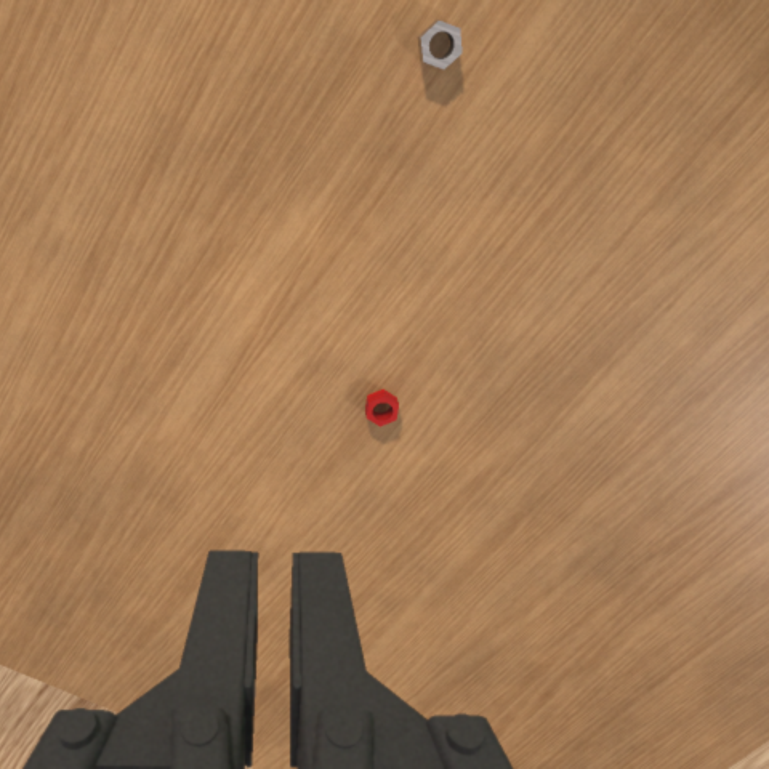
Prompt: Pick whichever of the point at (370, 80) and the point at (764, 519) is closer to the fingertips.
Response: The point at (370, 80) is the nearer one.

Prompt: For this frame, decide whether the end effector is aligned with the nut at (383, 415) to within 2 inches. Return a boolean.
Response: False

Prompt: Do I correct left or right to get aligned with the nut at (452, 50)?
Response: Looks like right.

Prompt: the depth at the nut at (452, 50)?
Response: Close to 9.1 inches.

